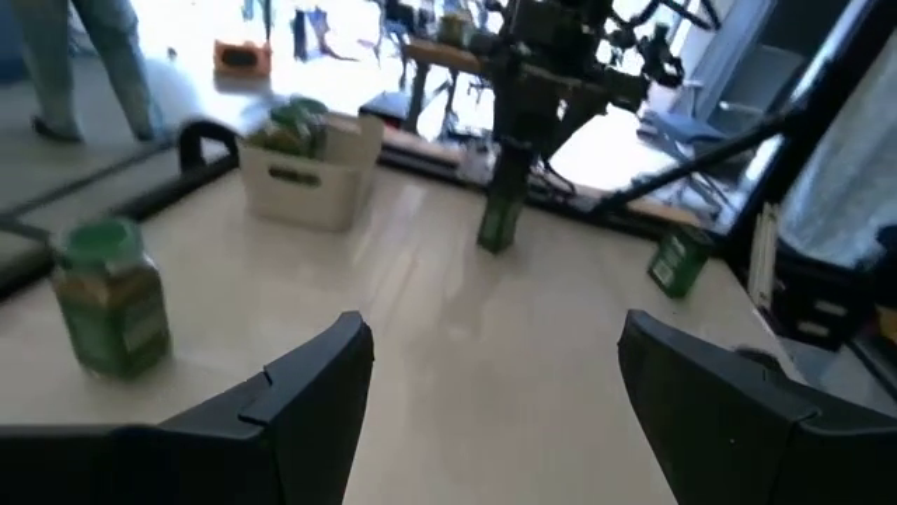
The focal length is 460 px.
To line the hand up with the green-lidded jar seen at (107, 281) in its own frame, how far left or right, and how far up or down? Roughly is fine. Left 0.22 metres, down 0.05 metres.
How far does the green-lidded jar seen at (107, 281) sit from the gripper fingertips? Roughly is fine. 0.27 metres.
